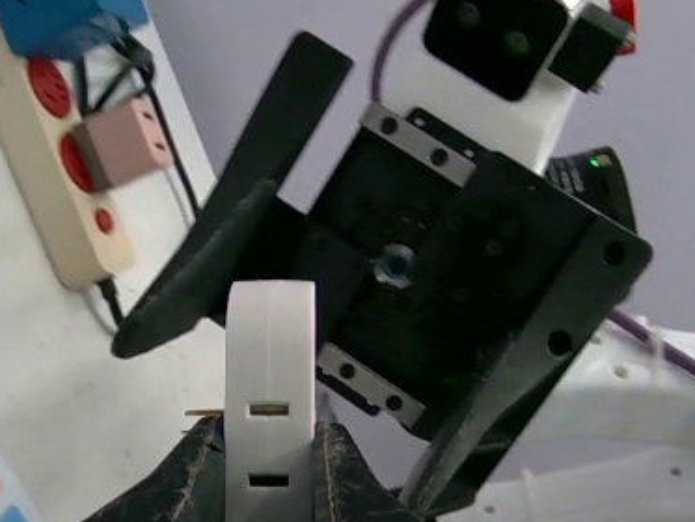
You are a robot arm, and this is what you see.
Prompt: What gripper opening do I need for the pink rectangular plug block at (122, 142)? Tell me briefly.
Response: To fit around the pink rectangular plug block at (122, 142), the fingers should spread 4.7 cm.

